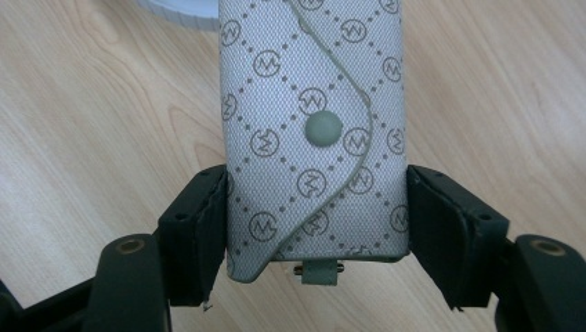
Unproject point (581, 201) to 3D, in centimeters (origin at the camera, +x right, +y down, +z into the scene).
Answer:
(21.4, 2.6, 22.1)

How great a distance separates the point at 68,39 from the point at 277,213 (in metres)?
0.195

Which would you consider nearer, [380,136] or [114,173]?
[380,136]

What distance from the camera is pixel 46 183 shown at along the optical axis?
17.7 centimetres

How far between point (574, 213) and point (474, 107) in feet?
0.356

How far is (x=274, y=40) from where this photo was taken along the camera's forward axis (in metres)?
0.080

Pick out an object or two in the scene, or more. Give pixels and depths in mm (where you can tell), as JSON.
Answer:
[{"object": "monogram pouch", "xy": [314, 130], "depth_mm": 81}, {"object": "ribbed white round stand", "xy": [180, 7]}]

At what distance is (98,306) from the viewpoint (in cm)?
5.0

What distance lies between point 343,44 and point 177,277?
0.072 meters

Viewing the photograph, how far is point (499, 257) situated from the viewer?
2.56 inches

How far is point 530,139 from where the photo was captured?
220 millimetres

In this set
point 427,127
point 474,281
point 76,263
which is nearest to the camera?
point 474,281

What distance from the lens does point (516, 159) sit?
0.217 metres

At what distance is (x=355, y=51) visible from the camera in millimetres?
83

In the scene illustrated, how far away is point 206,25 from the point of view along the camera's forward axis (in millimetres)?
191

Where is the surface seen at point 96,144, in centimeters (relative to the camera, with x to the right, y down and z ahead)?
(-12.1, -1.3, 18.3)

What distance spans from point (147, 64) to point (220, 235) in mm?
156

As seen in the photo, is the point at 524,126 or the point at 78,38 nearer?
the point at 78,38
